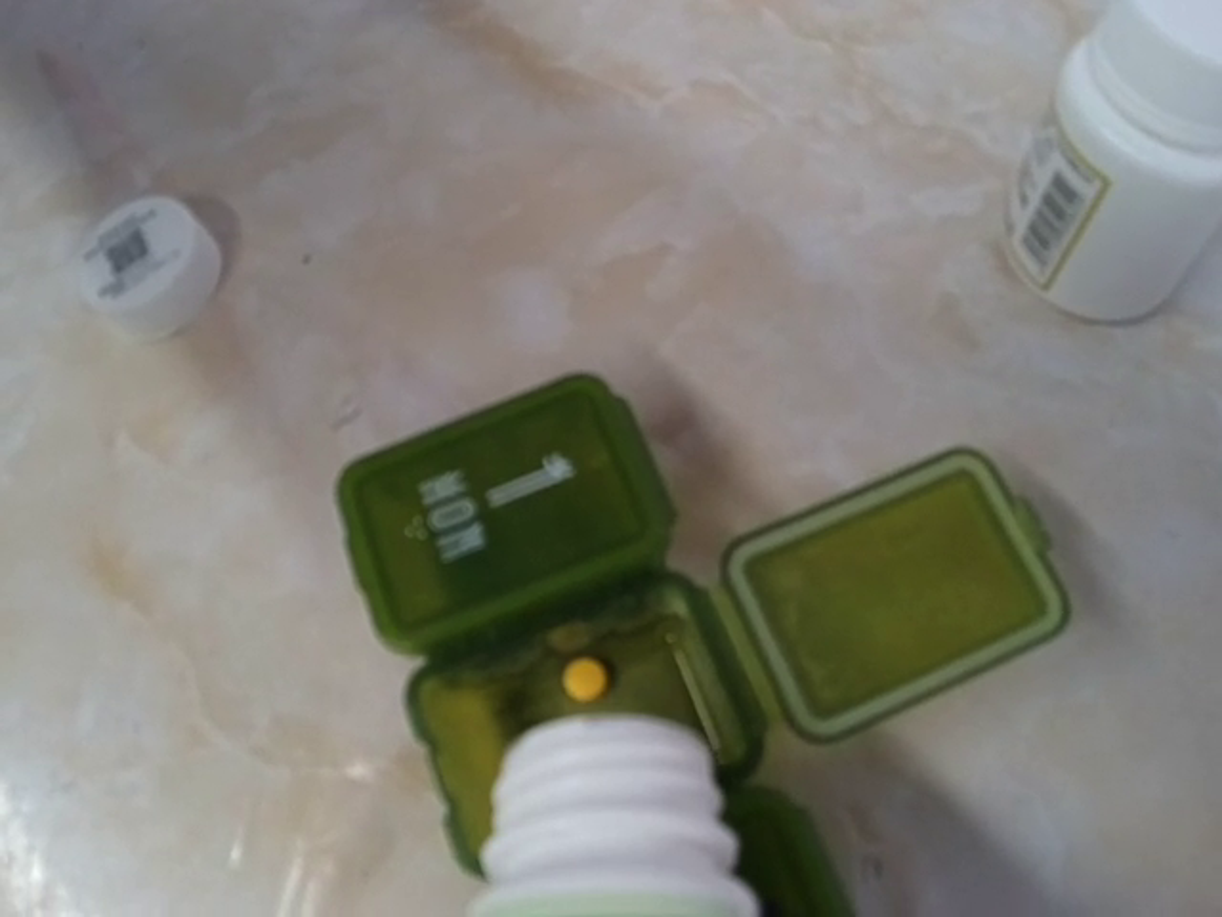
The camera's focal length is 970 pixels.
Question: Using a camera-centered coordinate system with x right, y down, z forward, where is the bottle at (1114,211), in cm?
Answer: (7.8, -3.8, 13.5)

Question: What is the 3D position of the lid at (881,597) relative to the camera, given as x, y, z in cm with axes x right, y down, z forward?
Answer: (3.6, 1.8, 12.1)

